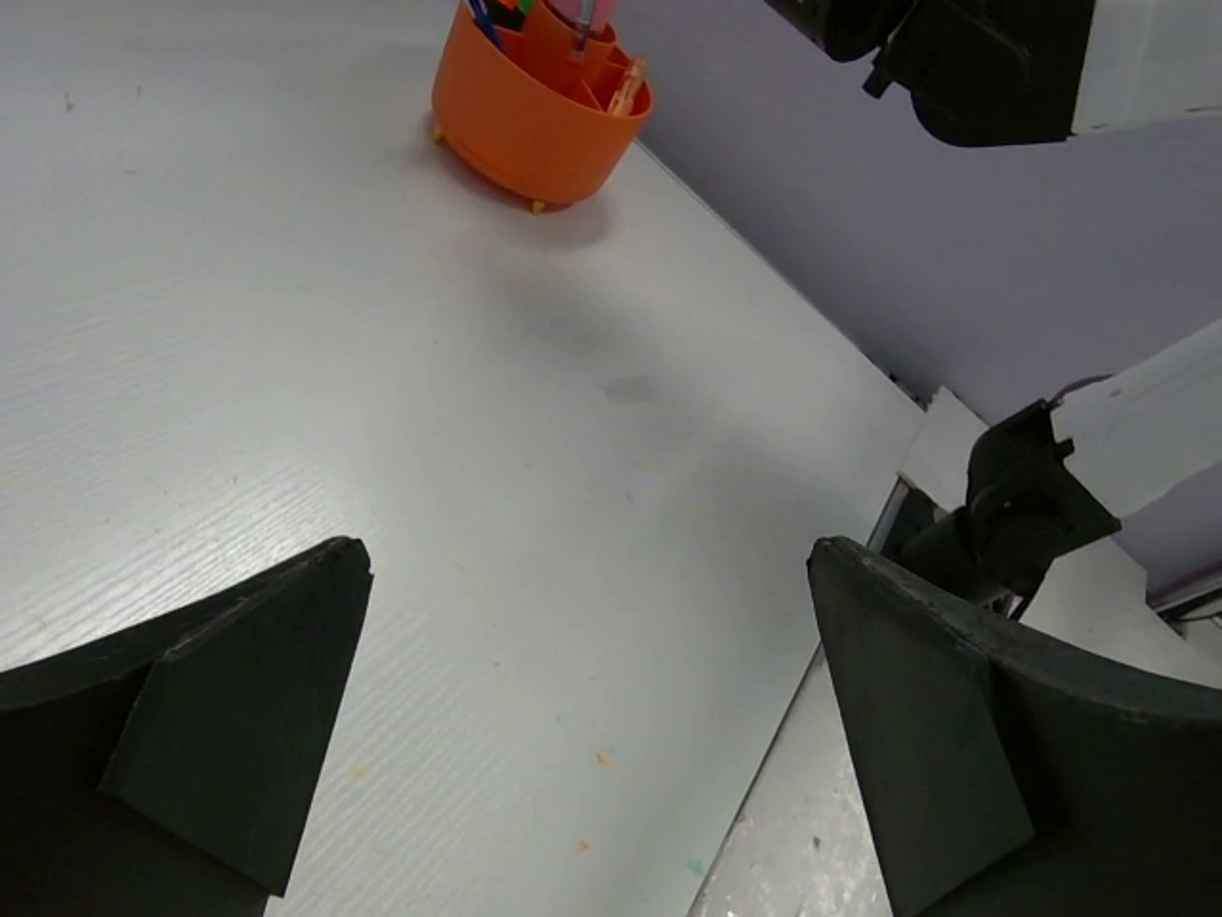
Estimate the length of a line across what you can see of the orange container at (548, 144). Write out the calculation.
Actual span ≈ 14.3 cm
Opposite edges: (434, 90), (631, 142)
Span in pixels = sqrt((631 - 434)^2 + (142 - 90)^2) = 204 px
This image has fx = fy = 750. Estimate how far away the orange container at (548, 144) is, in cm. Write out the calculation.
Distance = focal length * actual span / span in pixels = 750 * 14.3 / 204 = 52.6 cm
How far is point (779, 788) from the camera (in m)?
0.372
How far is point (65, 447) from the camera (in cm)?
29.5
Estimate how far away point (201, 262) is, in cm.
38.1
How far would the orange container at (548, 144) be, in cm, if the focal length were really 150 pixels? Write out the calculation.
Distance = focal length * actual span / span in pixels = 150 * 14.3 / 204 = 10.5 cm
